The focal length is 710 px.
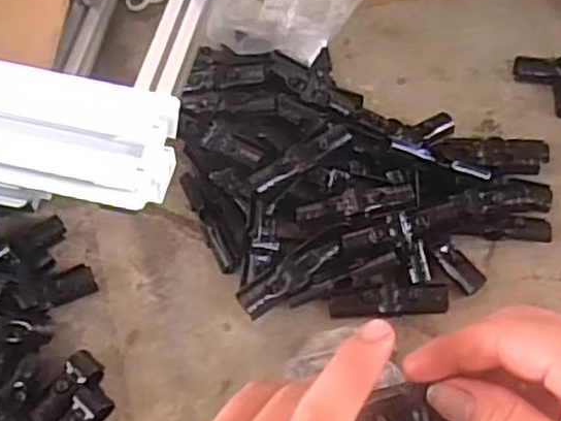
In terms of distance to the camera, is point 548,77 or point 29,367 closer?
point 29,367

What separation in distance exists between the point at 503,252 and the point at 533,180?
111 millimetres

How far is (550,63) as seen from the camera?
0.987 m

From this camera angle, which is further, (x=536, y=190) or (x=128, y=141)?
(x=536, y=190)

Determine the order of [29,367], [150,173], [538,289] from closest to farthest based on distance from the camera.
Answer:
[150,173] → [29,367] → [538,289]

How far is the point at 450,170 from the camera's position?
0.829m

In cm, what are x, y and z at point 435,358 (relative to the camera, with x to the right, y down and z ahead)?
(6.8, 6.4, 31.0)

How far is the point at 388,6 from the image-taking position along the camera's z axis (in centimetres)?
106.1

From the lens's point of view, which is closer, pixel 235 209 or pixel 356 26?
pixel 235 209

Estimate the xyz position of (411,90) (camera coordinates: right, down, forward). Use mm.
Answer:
(183, -167, 979)

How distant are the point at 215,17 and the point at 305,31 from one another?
0.402 feet

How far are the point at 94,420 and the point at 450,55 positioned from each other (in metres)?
0.678

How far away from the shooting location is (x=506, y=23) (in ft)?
3.412

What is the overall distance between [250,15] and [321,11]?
9.8 cm

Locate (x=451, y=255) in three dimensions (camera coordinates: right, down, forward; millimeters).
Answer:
(196, 51, 812)

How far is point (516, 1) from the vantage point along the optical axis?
1058 mm

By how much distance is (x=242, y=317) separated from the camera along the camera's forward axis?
789 mm

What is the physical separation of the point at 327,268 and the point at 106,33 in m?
0.496

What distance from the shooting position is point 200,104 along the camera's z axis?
928 mm

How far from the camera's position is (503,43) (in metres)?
1.019

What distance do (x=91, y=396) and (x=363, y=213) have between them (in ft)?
1.123

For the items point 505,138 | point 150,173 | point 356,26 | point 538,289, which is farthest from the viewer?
point 356,26

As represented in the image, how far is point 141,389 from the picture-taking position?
0.756 m
